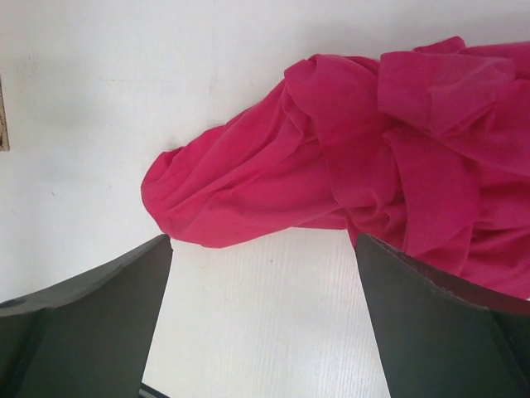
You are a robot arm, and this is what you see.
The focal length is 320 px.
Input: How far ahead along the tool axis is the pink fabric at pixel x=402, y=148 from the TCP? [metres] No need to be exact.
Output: 0.10 metres
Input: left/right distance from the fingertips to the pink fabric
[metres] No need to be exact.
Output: Right 0.10 metres
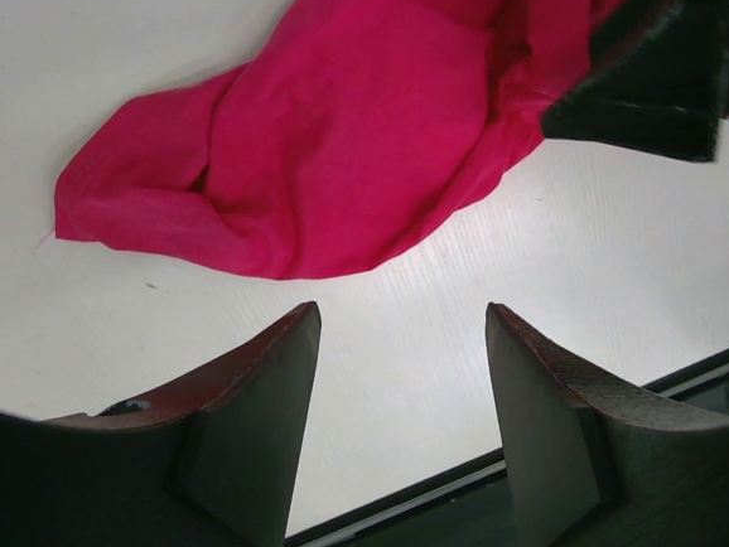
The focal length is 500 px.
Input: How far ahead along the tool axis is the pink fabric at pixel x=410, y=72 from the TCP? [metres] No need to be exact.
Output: 0.21 metres
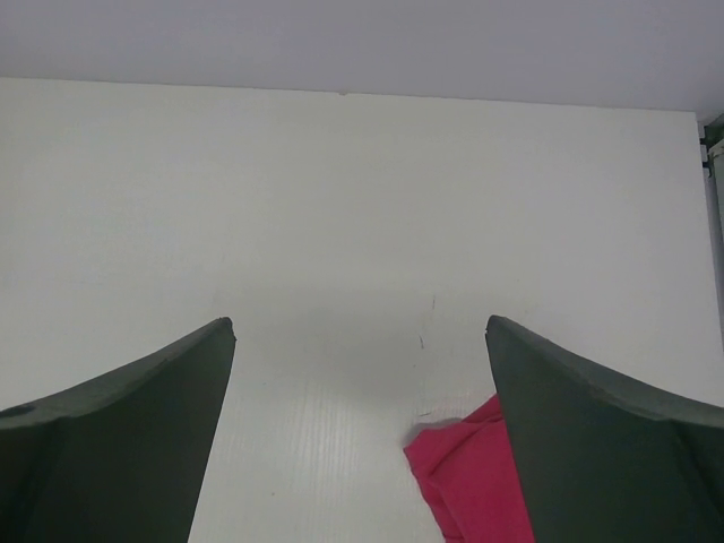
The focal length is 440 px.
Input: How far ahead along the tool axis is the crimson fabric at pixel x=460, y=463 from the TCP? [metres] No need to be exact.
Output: 0.03 metres
